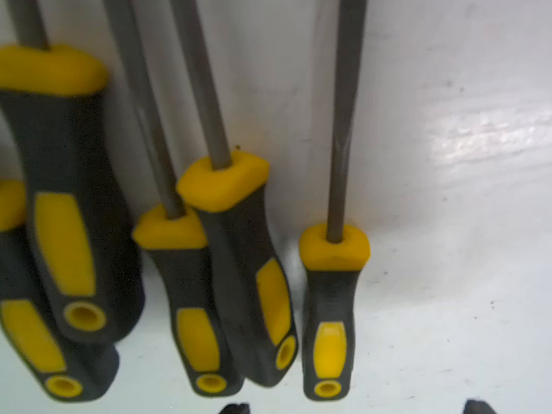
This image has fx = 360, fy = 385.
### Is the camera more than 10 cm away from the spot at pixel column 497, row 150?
no

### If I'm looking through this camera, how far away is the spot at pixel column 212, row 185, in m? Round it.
about 0.07 m

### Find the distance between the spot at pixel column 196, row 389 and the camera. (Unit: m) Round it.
about 0.10 m

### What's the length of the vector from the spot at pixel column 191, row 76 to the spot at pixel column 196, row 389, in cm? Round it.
about 8 cm

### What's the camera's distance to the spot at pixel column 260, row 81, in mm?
about 73 mm

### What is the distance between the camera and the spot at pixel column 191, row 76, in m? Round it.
about 0.07 m

